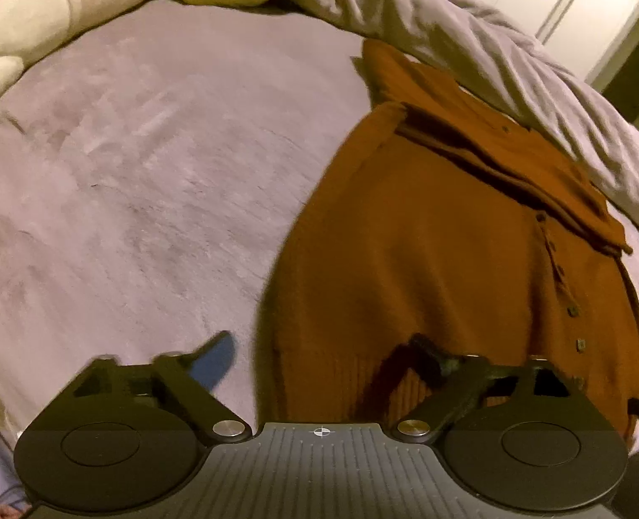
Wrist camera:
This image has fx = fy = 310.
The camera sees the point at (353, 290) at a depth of 15.6 centimetres.
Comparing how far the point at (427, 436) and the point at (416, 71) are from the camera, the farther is the point at (416, 71).
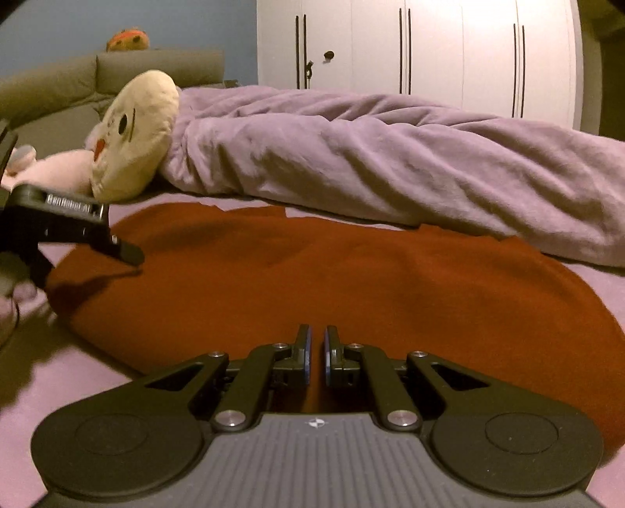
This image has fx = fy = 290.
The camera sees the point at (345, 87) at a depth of 181.0 centimetres.
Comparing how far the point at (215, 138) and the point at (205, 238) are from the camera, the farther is the point at (215, 138).
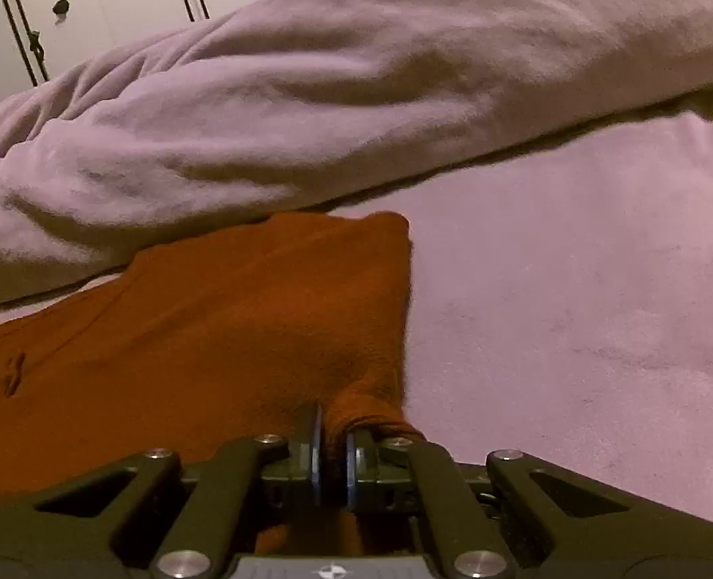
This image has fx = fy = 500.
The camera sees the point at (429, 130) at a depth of 31.0 centimetres.
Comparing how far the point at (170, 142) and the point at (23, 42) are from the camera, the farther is the point at (23, 42).
